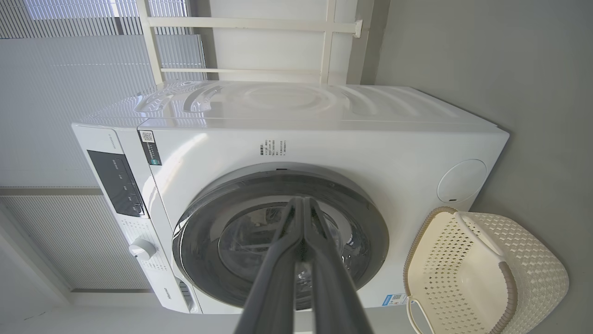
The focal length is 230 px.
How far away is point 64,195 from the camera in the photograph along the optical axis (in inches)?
48.10

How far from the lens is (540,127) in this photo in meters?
0.353

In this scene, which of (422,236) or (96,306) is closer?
(422,236)

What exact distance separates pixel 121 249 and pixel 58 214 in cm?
41.3

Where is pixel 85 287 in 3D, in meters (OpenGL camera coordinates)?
(-1.607, -0.925, -1.619)

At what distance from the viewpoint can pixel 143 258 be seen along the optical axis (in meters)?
0.497

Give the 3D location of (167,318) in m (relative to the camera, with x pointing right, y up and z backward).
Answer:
(-0.906, -1.073, -1.533)

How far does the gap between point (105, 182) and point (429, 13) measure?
0.889 meters

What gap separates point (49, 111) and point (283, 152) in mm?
1344

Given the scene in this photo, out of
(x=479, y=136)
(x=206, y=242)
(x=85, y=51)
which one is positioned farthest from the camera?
(x=85, y=51)

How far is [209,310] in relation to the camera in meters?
0.608

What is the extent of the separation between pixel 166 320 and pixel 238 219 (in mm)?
1648

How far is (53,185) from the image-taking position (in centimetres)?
121.2

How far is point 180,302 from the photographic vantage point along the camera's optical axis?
0.607 m

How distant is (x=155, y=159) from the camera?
0.379 meters

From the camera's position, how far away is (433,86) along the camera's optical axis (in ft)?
2.008

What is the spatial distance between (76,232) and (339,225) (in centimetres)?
174.7

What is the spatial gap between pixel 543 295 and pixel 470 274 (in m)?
0.259

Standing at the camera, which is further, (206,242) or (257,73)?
(257,73)

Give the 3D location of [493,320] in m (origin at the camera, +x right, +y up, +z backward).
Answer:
(0.410, -0.323, -0.445)

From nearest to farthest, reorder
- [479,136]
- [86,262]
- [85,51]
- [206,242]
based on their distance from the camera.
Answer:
[479,136] < [206,242] < [85,51] < [86,262]

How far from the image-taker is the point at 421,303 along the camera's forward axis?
0.503 m

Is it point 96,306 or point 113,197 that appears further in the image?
point 96,306
